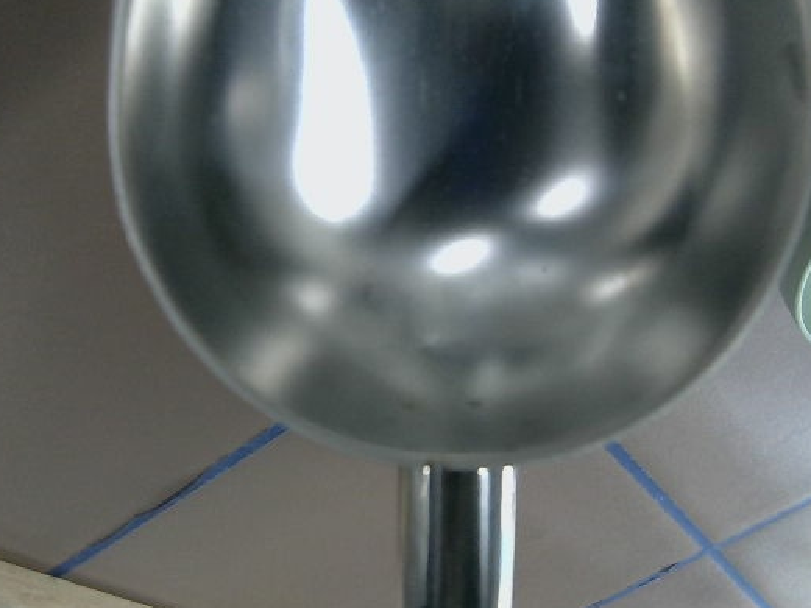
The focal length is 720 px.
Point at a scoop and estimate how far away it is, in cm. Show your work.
Location: (462, 175)
Edge pixels: (155, 287), (769, 287)
Apparent size = 769 − 155 = 614 px
Physical size ≈ 10.3 cm
Distance from the camera = focal length × physical size ÷ apparent size = 720 × 10.3 ÷ 614 = 12.1 cm
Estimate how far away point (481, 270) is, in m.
0.116
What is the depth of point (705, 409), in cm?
48.8
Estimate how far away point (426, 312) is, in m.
0.115
